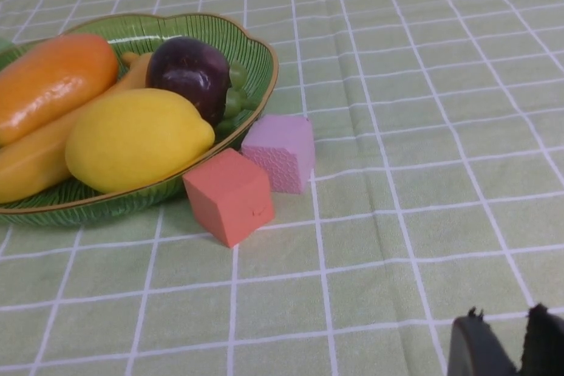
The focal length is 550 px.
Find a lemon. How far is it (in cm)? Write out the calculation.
Position in the image: (141, 133)
Endpoints: (65, 158), (202, 119)
Size in the image = sqrt((202 - 65)^2 + (158 - 119)^2) = 142 px
True size: about 8.2 cm
Depth = focal length * true size / size in the image = 550 * 8.2 / 142 = 31.8 cm
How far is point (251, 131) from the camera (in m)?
0.332
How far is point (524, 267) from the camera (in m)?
0.279
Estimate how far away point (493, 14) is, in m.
0.482
